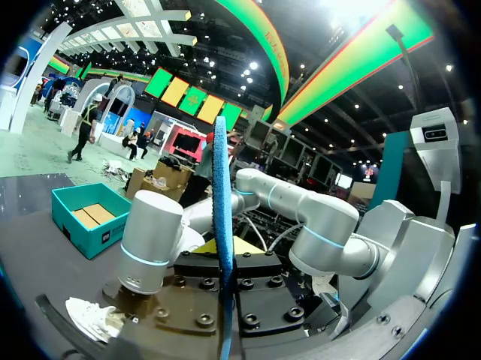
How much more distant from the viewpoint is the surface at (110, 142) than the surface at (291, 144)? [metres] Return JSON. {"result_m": 1.81}
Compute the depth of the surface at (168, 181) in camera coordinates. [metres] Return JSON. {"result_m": 2.94}
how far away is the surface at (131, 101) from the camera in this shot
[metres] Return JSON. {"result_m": 4.72}
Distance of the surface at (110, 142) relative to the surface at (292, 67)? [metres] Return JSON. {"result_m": 6.67}
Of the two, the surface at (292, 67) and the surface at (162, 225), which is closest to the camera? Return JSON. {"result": "surface at (162, 225)"}
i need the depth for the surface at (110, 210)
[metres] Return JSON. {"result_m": 0.68}
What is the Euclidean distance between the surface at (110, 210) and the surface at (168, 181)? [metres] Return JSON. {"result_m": 2.34}
